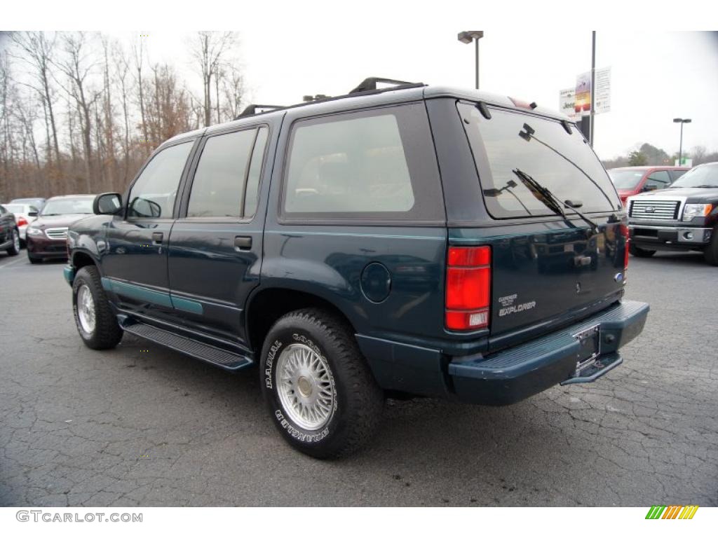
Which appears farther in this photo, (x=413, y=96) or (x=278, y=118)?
(x=278, y=118)

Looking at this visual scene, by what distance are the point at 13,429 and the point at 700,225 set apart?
32.6 ft

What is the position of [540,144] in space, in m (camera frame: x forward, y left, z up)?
(3.00, -1.05, 0.72)

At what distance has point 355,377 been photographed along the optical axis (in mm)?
2652

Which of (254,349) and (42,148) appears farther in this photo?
(42,148)

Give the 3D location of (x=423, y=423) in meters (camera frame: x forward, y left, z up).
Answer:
(3.36, -0.42, -1.00)

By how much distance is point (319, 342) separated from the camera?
273 cm

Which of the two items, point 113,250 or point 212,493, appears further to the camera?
point 113,250

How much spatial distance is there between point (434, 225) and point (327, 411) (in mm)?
1217

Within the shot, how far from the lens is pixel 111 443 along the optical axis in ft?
10.3

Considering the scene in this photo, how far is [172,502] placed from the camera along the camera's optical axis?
2527 millimetres

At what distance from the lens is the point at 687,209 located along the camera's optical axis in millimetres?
8953

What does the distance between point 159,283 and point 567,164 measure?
3005mm

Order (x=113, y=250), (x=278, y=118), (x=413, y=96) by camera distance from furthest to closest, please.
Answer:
1. (x=113, y=250)
2. (x=278, y=118)
3. (x=413, y=96)

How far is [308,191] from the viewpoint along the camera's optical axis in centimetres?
296

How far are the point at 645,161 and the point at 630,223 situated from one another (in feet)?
138

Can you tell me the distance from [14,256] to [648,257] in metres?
15.8

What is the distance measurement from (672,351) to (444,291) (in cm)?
335

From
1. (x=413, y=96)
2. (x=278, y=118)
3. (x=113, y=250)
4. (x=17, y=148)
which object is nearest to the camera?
(x=413, y=96)

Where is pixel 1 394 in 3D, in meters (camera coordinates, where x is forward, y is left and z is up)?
(3.99, 2.76, -0.97)

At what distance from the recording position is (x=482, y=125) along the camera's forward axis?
263 centimetres

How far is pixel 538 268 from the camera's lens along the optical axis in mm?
2566

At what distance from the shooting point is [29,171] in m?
34.6
